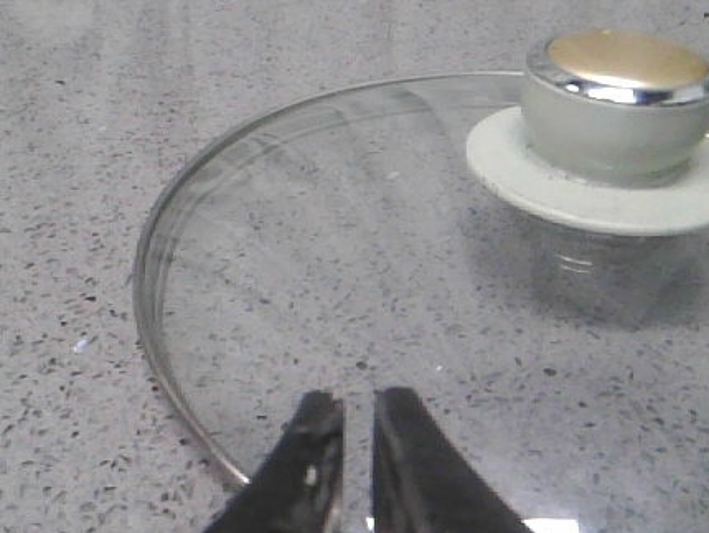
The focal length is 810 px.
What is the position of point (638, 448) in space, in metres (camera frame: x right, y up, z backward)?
(0.062, -0.040, -0.179)

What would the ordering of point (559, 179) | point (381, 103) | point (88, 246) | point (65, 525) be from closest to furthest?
point (65, 525) → point (559, 179) → point (88, 246) → point (381, 103)

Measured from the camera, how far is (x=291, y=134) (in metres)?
0.300

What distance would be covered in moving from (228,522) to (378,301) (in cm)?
14.4

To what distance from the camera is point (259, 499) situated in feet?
0.267

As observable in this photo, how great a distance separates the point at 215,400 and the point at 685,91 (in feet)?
0.440

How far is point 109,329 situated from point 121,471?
0.153 feet

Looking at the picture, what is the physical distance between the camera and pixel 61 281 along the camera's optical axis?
22.0 cm

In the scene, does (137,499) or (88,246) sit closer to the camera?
(137,499)

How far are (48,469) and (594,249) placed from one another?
0.528 feet

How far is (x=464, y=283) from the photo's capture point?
0.227 meters

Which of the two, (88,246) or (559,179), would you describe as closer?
(559,179)

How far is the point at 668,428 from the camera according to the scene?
0.605 feet

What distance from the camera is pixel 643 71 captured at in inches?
7.97

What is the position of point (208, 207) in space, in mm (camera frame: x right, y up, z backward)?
(-46, 19, -255)

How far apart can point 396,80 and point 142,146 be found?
0.374ft

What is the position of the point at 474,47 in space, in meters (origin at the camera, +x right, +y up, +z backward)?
(0.057, 0.104, -0.384)

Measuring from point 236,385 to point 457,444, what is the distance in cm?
5.3

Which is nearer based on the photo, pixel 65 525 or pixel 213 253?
pixel 65 525

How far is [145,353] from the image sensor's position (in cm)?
19.7

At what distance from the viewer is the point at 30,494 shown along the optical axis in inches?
6.39

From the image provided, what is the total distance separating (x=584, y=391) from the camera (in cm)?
19.3

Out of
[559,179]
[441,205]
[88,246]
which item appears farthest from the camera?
[441,205]
